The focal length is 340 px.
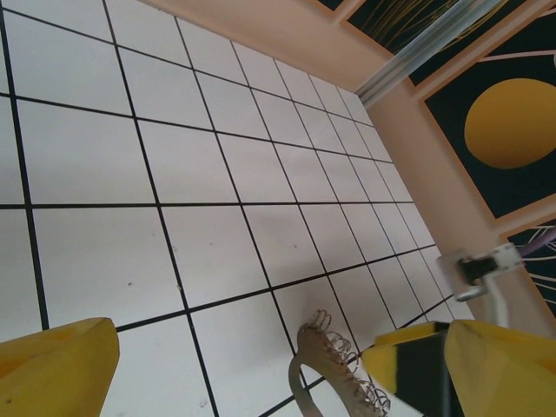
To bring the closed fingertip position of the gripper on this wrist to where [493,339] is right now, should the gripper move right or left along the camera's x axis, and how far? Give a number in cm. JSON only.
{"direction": "right", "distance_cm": 4.7}

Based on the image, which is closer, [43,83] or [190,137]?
[43,83]

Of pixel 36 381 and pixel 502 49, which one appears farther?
pixel 502 49

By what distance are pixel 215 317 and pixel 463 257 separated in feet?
0.713

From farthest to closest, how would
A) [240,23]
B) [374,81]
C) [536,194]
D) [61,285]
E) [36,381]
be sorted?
[374,81] → [536,194] → [240,23] → [61,285] → [36,381]

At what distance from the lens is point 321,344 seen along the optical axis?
0.367 m

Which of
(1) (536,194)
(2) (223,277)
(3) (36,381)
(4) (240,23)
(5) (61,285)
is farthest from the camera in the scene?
(1) (536,194)

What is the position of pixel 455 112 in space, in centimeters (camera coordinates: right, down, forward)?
(39.5, -21.6, 75.1)

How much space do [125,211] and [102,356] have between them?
22.4 centimetres

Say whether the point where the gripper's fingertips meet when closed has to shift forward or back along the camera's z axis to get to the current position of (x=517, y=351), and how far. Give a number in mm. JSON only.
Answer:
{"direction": "back", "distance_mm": 22}

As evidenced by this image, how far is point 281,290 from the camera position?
0.367 metres

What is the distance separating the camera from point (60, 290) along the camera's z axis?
0.233 meters

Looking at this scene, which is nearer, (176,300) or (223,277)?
(176,300)

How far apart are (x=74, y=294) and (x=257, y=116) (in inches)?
13.55

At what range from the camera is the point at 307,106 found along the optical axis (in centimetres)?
62.3

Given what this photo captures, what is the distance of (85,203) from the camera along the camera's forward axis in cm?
27.3

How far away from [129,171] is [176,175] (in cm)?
4.9

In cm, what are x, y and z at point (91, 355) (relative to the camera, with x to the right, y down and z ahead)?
(-4.5, 3.5, 8.2)

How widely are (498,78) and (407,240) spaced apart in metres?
0.393

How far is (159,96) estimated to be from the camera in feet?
1.262

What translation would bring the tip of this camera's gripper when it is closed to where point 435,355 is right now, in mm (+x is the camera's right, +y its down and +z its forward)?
(109, 66, 142)

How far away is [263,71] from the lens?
1.893 ft

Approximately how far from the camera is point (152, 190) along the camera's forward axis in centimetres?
32.0

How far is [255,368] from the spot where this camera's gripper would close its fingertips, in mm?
235

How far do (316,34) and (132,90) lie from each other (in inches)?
16.83

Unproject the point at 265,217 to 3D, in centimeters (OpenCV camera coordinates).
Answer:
(-1.3, 0.8, 40.6)

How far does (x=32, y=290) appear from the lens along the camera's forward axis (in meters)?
0.222
